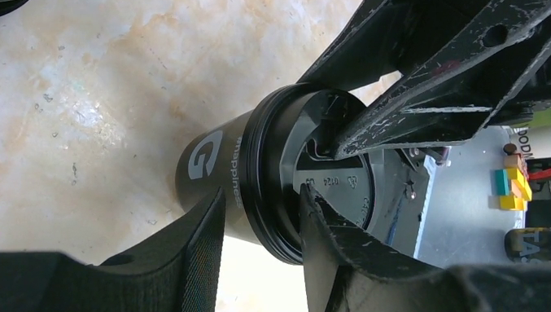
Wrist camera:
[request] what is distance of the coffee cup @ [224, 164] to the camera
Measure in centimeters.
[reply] Approx. 16.0 cm
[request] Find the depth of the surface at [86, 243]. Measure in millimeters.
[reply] Approx. 180 mm
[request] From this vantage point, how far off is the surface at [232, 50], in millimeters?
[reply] Approx. 265 mm
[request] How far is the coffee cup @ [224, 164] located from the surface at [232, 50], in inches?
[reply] Approx. 5.3 in
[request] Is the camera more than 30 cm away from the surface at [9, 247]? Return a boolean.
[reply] False
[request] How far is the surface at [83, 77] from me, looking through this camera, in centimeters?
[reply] Approx. 18.6 cm
